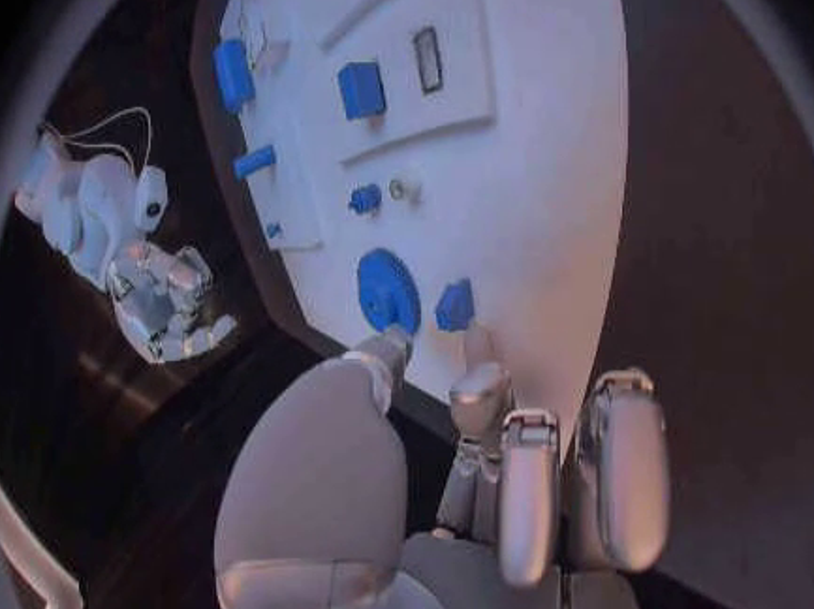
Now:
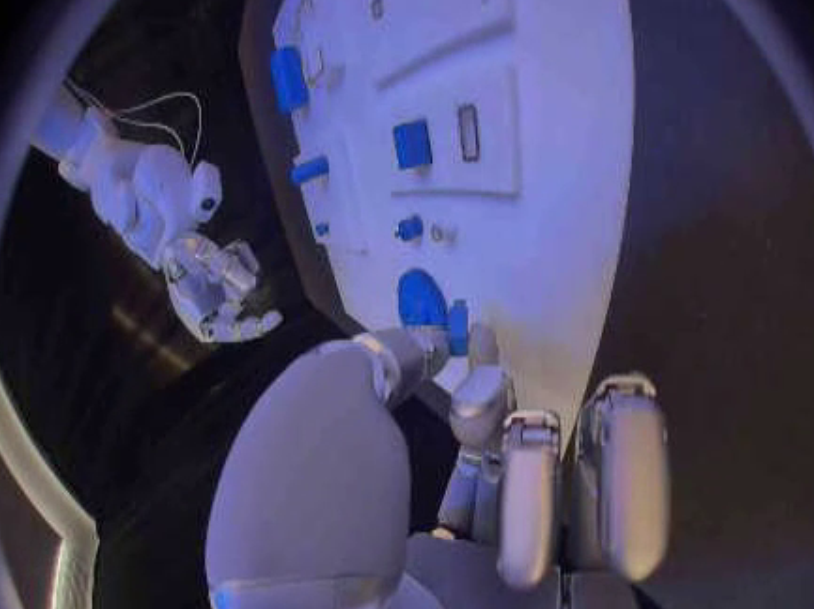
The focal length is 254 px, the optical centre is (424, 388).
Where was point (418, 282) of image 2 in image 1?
[379, 263]
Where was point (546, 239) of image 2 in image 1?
[533, 167]
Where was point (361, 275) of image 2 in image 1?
[319, 274]
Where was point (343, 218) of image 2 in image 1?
[294, 212]
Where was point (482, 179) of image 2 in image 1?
[447, 109]
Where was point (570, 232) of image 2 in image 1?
[563, 152]
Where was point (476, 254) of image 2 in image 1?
[446, 209]
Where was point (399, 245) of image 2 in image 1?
[355, 223]
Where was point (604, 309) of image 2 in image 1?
[613, 242]
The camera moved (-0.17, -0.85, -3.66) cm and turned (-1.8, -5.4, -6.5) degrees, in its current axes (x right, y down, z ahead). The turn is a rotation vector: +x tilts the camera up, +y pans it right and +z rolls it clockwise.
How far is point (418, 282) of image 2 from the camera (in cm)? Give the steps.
Match in image 1: (379, 263)
Lens distortion: too large to triangulate
Depth ~ 20.8 cm
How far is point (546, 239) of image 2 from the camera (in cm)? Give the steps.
Match in image 1: (533, 167)
Lens distortion: too large to triangulate
Depth ~ 11.4 cm
